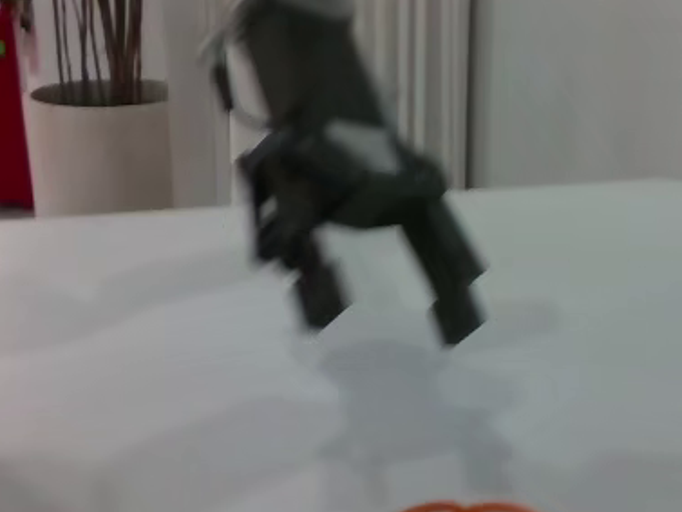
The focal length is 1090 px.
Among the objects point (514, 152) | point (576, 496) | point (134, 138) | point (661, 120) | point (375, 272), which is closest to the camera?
point (576, 496)

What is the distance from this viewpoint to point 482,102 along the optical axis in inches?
64.98

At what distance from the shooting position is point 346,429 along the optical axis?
516 mm

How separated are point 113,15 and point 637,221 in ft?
4.701

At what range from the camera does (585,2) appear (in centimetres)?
125.5

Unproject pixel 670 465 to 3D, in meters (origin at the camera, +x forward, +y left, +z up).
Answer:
(0.477, -0.145, -0.093)

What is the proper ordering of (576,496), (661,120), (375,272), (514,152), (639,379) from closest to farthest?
(576,496), (639,379), (375,272), (661,120), (514,152)

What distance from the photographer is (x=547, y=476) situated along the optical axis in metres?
0.469

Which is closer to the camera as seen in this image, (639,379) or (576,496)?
(576,496)

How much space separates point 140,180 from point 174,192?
0.260 ft

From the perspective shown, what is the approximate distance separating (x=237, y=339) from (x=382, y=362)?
0.088m

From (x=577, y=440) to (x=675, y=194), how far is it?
44.0cm

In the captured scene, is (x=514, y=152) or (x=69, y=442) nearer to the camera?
(x=69, y=442)

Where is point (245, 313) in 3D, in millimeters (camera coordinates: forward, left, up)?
(656, 57, -35)

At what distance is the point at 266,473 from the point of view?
1.575ft

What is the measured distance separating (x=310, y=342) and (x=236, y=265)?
0.146 m

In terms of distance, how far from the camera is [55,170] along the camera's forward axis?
206.0 centimetres

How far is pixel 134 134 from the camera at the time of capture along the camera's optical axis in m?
2.020

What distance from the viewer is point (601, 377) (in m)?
0.563

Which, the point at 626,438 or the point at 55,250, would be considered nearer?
the point at 626,438

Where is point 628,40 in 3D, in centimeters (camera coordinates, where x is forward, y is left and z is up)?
(115.2, -30.5, 22.9)

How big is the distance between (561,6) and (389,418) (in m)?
0.917

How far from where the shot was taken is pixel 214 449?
0.501 m
